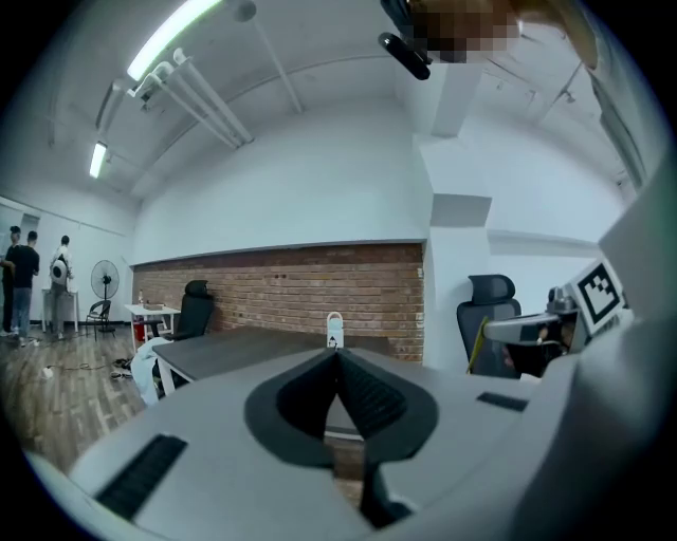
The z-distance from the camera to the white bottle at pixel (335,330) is 0.80 meters.
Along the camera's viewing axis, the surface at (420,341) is 1.00 meters out.
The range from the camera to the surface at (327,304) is 1.16 meters.
